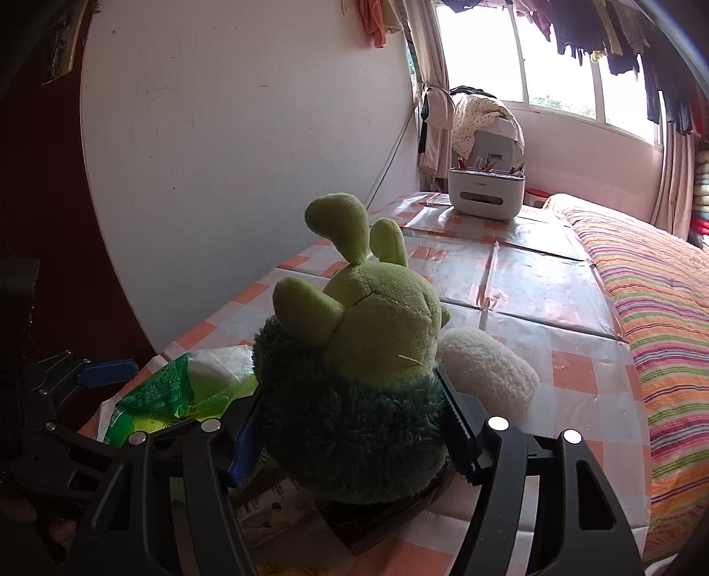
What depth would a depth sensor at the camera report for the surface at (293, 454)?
Roughly 8.4 cm from the viewpoint.
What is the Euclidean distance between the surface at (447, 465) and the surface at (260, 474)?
Straight line: 12.0 cm.
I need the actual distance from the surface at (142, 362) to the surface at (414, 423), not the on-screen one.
Close to 36.4 cm.
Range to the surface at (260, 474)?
The surface at (260, 474) sits about 14.7 cm away.
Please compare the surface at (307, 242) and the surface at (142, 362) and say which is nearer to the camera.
I'd say the surface at (142, 362).
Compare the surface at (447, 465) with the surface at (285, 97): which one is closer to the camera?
The surface at (447, 465) is nearer the lens.
